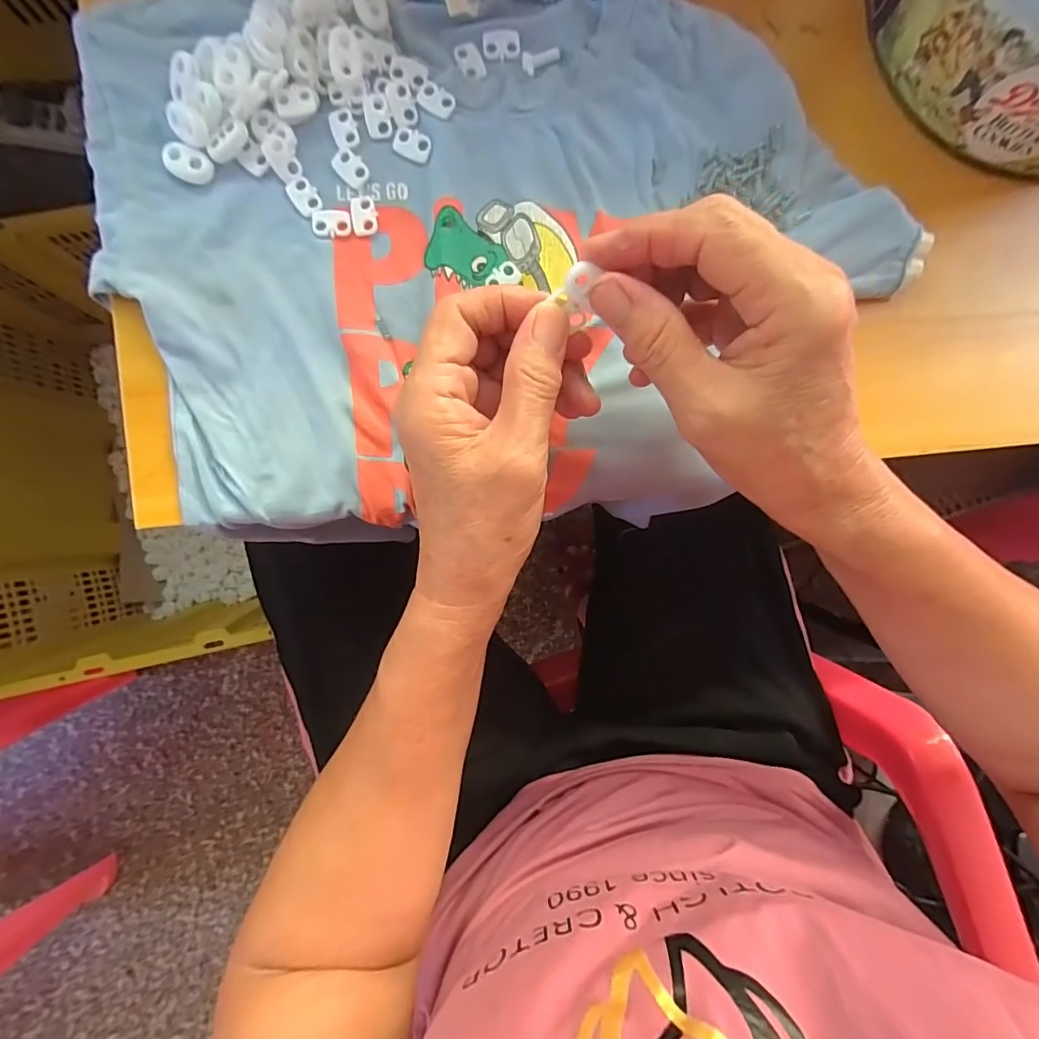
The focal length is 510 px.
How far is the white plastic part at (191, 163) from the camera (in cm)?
24.4
